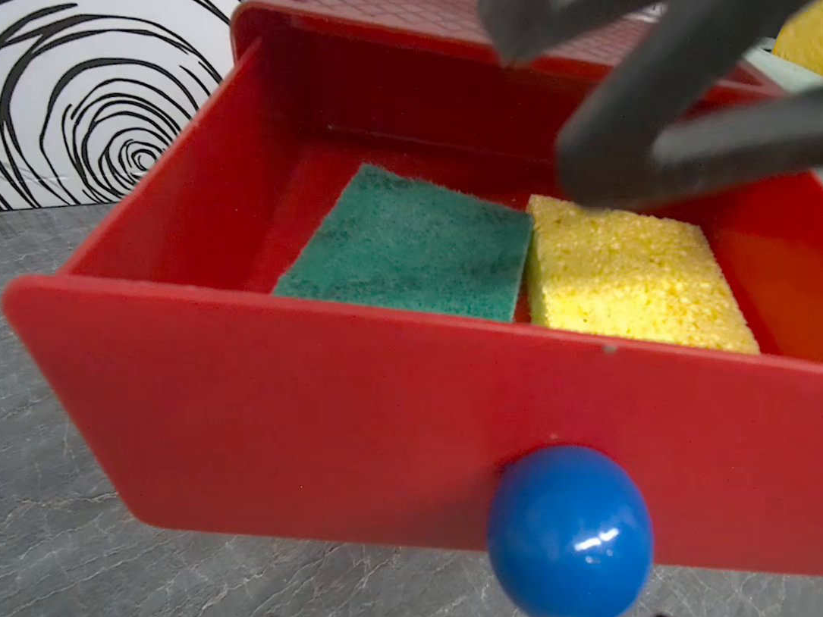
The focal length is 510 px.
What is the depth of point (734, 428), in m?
0.101
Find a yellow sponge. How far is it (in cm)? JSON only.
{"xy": [627, 277], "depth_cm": 17.2}
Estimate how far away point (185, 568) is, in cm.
25.4
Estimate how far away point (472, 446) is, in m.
0.102
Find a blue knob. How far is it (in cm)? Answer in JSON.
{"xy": [571, 546], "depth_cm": 8.5}
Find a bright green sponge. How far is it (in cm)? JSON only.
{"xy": [415, 245], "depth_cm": 17.0}
